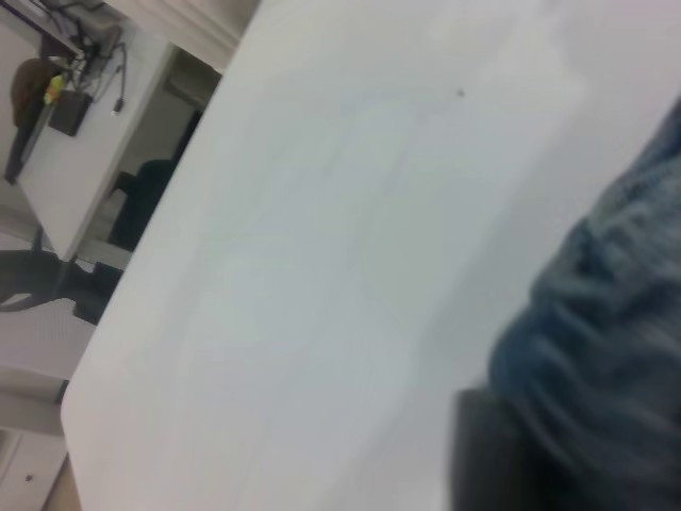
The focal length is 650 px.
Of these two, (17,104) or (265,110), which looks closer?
(265,110)

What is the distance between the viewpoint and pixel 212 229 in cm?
57.4

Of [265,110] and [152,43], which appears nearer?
[265,110]

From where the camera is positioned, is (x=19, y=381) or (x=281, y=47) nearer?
(x=281, y=47)

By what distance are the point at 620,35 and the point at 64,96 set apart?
83.58 inches

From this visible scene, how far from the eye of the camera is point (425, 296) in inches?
13.08

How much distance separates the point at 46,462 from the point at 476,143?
3.169 m

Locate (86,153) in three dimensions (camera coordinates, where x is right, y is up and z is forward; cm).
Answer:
(-66.4, 28.8, 174.8)

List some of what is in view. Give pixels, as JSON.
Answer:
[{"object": "gathered waistband", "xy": [607, 289]}]

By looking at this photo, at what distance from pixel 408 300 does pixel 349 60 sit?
230 millimetres

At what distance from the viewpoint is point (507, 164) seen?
32.1 centimetres

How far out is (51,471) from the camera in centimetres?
303.3

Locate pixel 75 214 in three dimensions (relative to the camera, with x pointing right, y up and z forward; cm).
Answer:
(-64.5, 11.6, 162.0)

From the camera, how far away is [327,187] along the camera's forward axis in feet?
1.468

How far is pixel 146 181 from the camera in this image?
6.893ft

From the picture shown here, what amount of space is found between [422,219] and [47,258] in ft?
6.845

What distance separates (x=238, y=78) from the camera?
66.3 centimetres

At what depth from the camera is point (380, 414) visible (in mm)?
326
